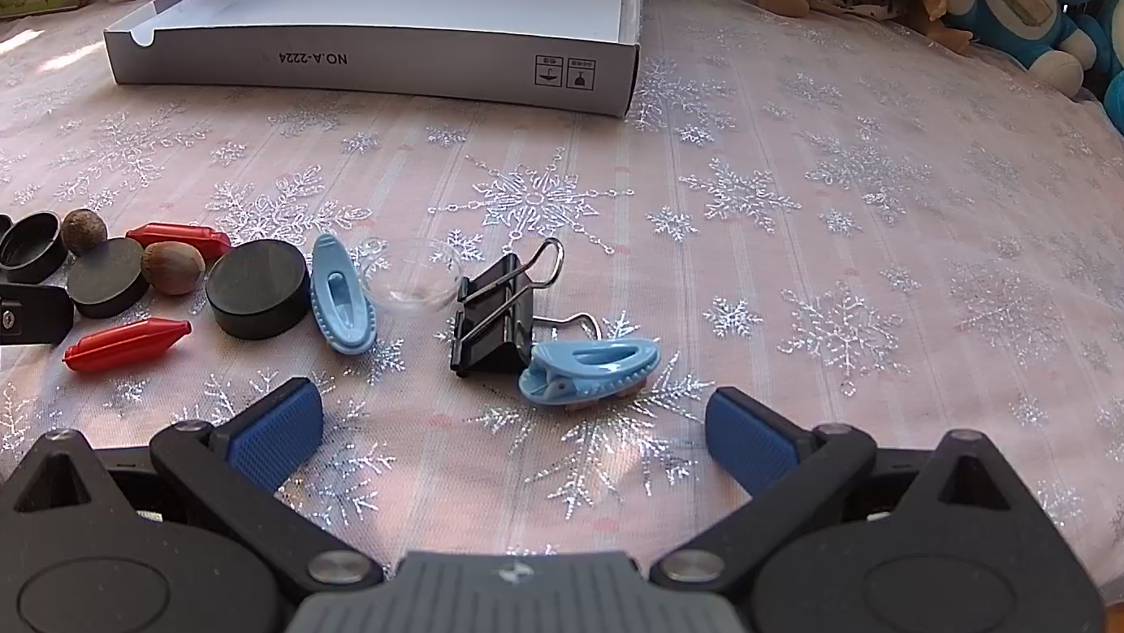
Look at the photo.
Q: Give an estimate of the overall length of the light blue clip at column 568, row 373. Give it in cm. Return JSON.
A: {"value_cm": 3.6}
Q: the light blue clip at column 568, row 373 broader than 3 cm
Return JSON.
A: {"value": false}
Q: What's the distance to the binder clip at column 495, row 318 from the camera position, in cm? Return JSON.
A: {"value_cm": 16.1}
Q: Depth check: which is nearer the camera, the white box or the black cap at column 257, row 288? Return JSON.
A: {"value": "black cap"}
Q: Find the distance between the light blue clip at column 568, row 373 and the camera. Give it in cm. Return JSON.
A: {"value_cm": 14.8}
